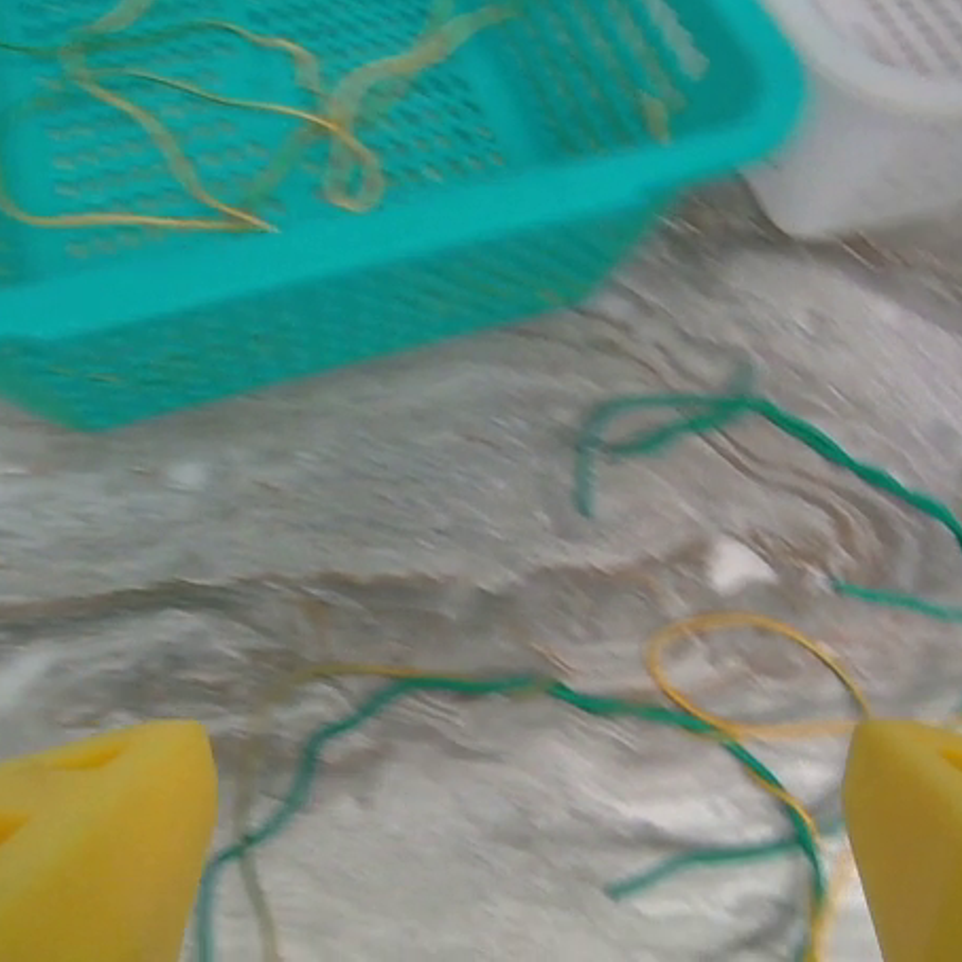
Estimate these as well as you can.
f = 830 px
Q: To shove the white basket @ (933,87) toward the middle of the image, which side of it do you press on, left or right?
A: right
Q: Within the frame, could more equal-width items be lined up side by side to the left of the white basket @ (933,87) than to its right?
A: yes
